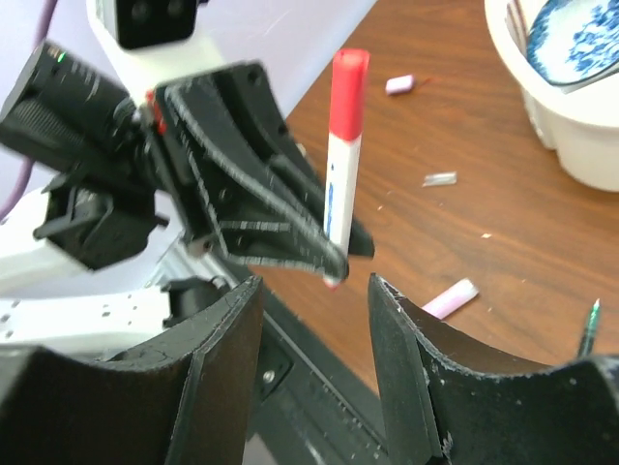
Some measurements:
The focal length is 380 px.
If the thin dark green pen at pixel <587, 339> drifted to the left in the image and the white pen at pixel <351, 63> didn't move, would the two get closer horizontally?
Yes.

Is it accurate to tell a viewer of this photo that the thin dark green pen at pixel <587, 339> sits on the right side of the white pen at pixel <351, 63>?
Yes.

